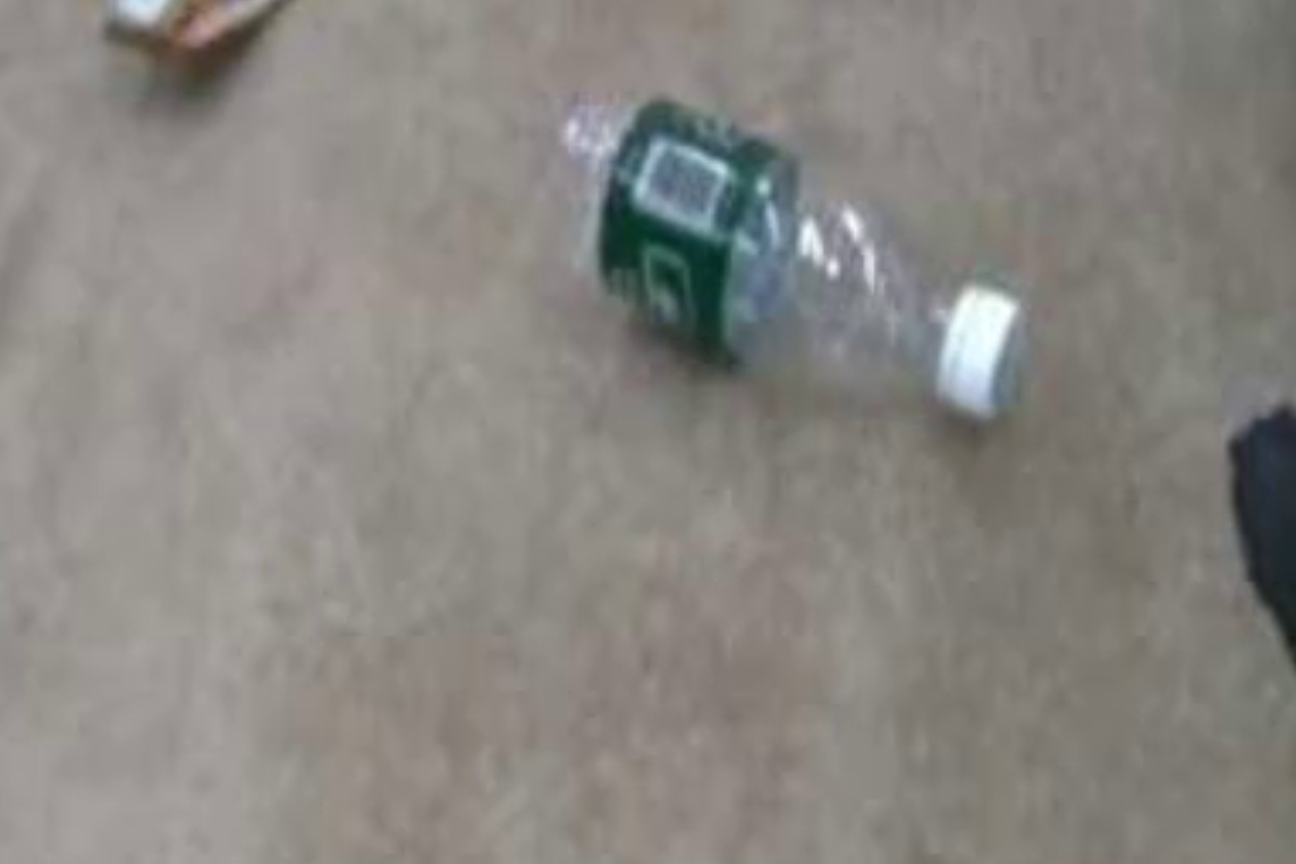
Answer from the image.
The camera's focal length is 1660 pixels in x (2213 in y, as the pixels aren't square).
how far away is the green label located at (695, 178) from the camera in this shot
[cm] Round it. 59 centimeters.
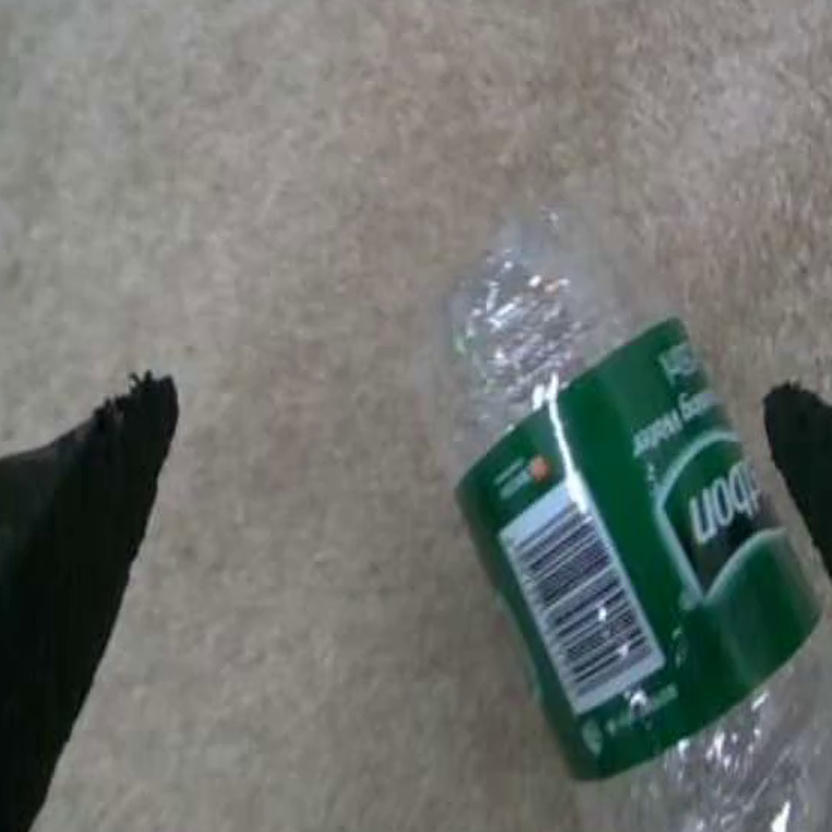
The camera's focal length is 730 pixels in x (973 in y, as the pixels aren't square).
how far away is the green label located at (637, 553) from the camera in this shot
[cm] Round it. 13 centimeters.
